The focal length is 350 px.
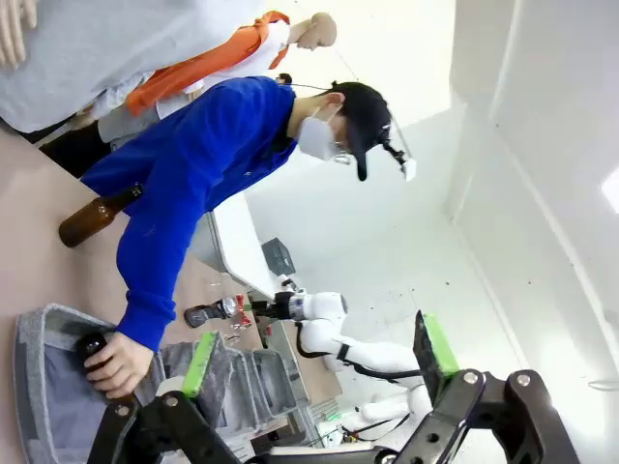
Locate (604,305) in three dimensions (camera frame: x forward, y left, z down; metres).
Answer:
(1.542, -1.778, 0.414)

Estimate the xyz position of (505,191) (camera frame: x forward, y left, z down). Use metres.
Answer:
(2.292, -1.439, -0.333)

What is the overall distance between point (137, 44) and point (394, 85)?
208.6 centimetres

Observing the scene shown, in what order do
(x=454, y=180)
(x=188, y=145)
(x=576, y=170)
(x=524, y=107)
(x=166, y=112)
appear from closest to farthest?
(x=188, y=145), (x=166, y=112), (x=576, y=170), (x=524, y=107), (x=454, y=180)

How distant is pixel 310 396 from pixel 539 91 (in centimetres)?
219.3

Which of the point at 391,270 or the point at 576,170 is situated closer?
the point at 576,170

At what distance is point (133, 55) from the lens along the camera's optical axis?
443mm

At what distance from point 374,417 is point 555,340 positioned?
1.682 metres

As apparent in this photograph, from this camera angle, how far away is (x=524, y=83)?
1488 mm

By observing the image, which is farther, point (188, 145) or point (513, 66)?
point (513, 66)

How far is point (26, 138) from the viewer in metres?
0.503

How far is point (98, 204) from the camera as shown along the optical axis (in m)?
0.528

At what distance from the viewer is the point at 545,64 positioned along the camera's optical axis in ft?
4.091

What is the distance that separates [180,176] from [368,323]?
331.7cm

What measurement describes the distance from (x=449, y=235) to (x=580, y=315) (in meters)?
1.910

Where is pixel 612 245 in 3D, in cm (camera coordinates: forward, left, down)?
(132.6, -156.8, 4.1)

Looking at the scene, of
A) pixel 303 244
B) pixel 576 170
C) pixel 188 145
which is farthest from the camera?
pixel 303 244

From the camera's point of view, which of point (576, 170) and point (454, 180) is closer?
point (576, 170)

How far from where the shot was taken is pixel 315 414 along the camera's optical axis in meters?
2.063

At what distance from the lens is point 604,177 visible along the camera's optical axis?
1219 millimetres

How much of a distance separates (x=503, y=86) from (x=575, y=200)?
2.524 feet

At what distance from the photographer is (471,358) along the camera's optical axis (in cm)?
324.6

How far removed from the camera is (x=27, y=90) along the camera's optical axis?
370 mm
